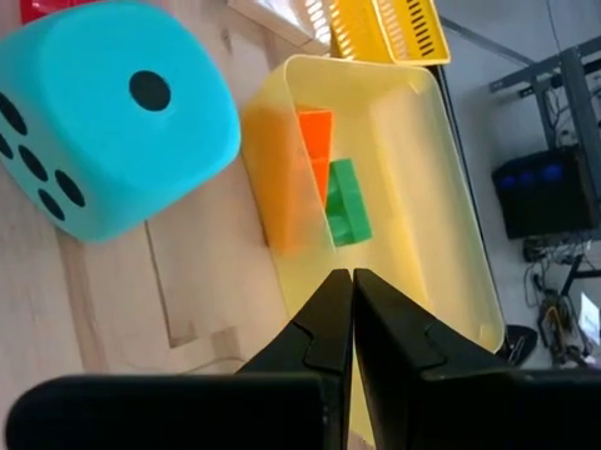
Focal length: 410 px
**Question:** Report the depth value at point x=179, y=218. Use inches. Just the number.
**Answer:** 10.0

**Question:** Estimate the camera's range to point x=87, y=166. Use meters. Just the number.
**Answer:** 0.149

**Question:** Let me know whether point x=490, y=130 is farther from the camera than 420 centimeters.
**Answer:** no

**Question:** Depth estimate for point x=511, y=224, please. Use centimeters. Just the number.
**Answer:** 237.4

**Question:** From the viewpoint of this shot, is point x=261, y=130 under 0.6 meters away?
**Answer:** yes

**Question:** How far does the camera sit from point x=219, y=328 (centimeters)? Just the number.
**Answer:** 25.8

